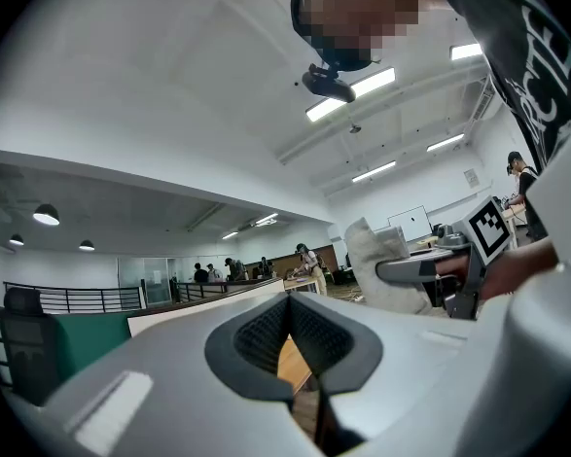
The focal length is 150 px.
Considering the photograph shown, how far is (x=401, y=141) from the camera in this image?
9.757ft

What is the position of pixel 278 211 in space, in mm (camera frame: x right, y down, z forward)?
(-130, -321, 2745)

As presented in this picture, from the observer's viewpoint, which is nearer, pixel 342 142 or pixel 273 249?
pixel 342 142

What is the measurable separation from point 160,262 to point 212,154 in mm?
4683

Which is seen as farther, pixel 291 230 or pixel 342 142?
pixel 291 230

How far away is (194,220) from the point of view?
439.2 centimetres

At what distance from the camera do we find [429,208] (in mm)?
3371

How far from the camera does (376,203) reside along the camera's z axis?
4241 mm

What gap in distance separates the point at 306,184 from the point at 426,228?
3951mm

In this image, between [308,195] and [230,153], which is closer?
[230,153]

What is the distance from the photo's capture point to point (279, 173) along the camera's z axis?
117.58 inches

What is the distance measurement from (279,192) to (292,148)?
1.112 metres

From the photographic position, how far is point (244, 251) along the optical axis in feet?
18.717

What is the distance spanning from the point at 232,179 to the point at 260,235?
3985mm

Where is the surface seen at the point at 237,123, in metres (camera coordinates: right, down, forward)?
(-0.870, -1.855, 2.219)

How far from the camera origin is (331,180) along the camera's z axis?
13.841ft

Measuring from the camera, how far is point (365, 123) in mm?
2488

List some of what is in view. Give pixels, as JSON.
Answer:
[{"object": "cloth", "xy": [373, 267]}]
